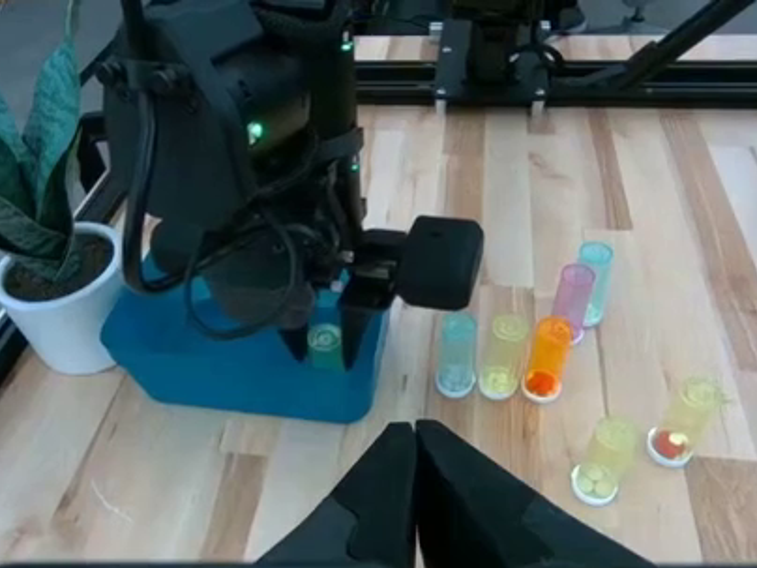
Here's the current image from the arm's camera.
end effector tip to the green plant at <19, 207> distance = 373mm
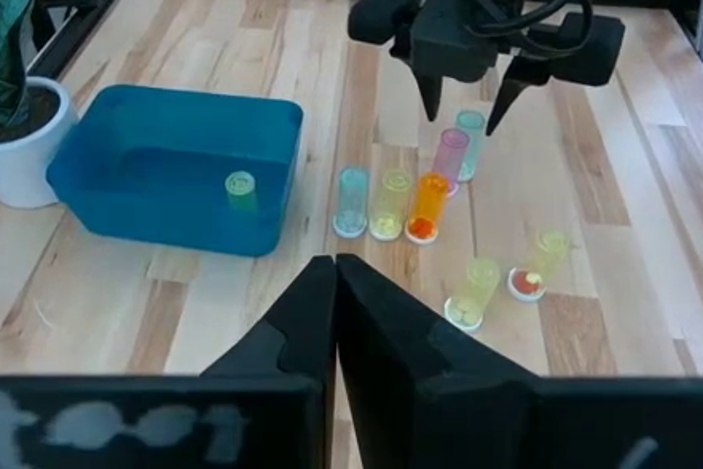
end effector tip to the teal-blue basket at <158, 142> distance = 412mm
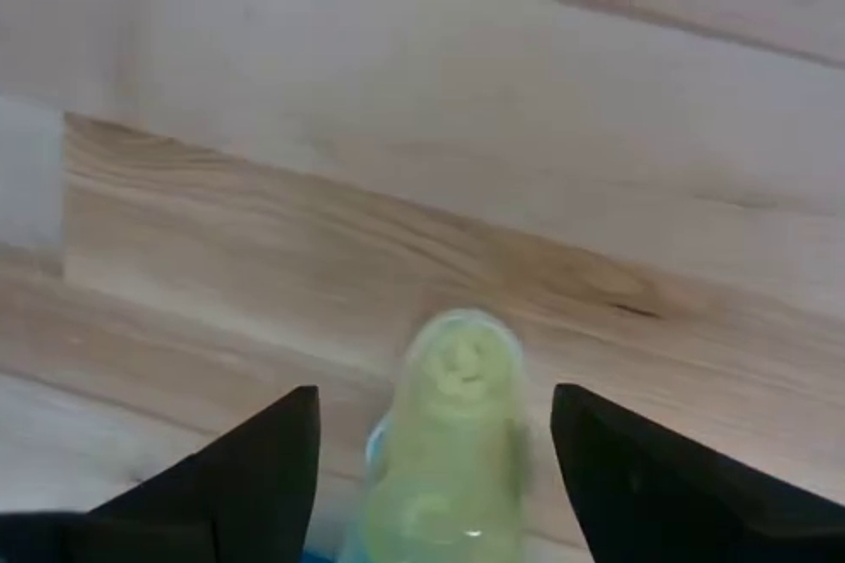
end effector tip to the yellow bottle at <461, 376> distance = 21mm
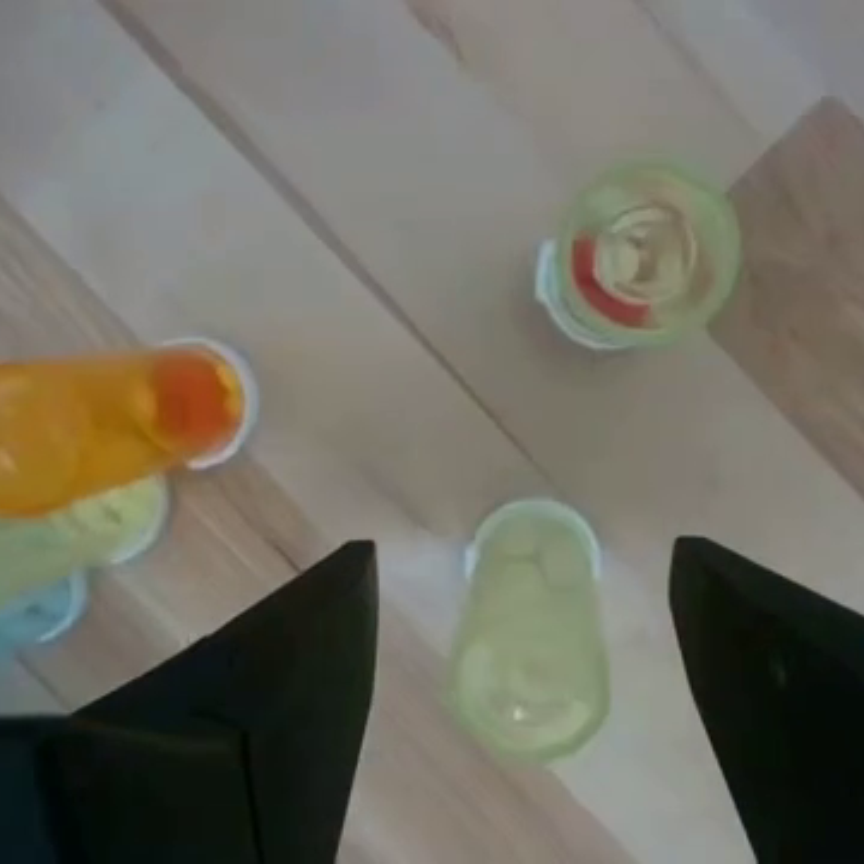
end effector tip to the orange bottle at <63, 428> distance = 68mm
